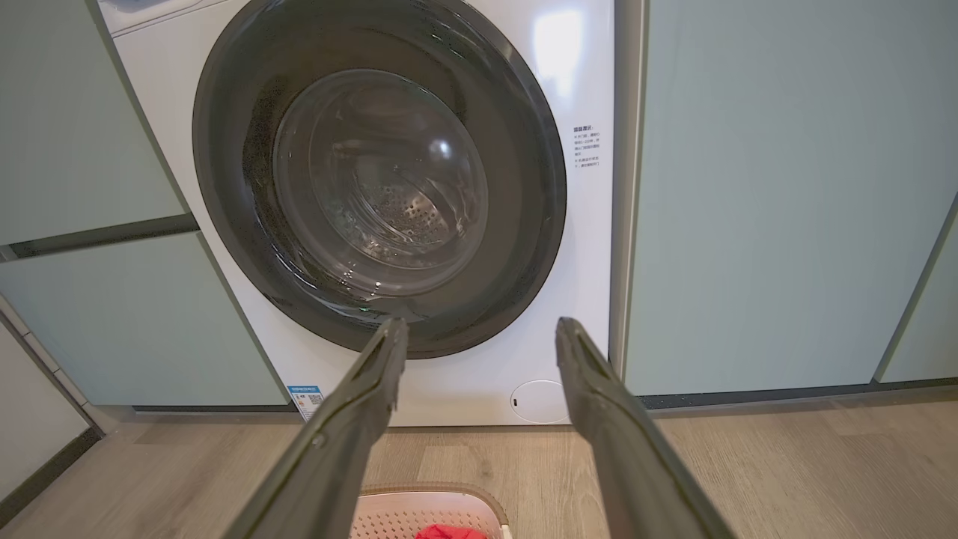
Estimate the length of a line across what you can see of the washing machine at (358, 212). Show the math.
True size ~ 59.9 cm
Opposite edges: (193, 212), (610, 212)
Size in pixels = 610 - 193 = 417 px
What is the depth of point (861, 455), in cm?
56.2
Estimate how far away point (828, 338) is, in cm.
55.9
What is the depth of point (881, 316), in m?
0.535
